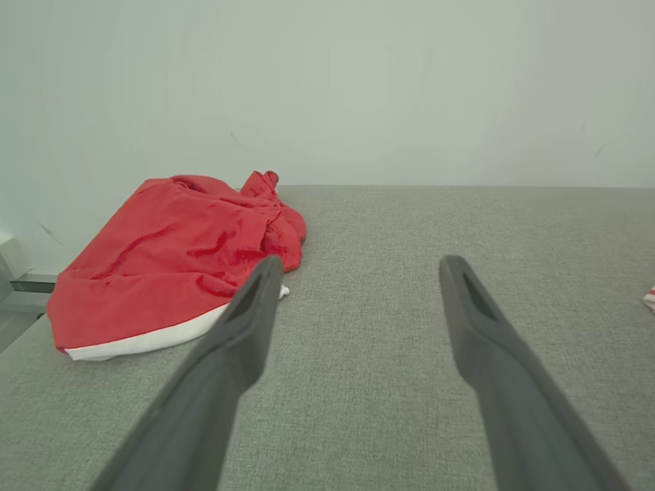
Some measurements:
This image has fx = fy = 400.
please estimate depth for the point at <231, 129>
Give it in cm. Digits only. 66.3
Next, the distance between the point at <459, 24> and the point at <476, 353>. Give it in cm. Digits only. 57.5
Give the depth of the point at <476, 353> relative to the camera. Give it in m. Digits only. 0.087
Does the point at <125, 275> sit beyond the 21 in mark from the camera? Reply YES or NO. NO.
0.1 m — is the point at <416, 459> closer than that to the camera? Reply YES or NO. NO.
